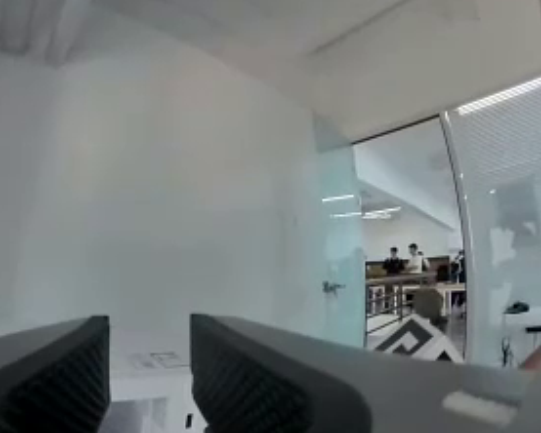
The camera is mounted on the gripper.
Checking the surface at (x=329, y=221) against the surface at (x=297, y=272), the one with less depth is the surface at (x=297, y=272).
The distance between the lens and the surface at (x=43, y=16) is 0.9 meters.
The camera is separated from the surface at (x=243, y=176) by 1.8 meters.
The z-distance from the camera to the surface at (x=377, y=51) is 2.8 meters.
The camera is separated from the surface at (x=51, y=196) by 1.0 meters.
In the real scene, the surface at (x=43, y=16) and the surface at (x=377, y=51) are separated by 3.0 meters, point to point.
